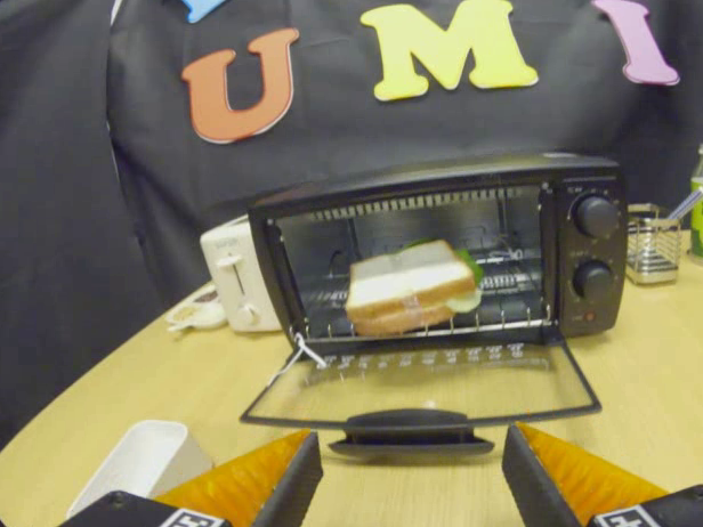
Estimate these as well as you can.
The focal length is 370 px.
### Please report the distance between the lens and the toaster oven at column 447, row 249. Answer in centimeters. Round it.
34 cm.

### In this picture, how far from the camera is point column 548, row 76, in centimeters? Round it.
62 cm.

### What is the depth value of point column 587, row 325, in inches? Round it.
11 in.

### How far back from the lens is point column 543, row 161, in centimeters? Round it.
29 cm.

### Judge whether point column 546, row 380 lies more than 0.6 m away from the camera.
No.

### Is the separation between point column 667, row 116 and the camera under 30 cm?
No.

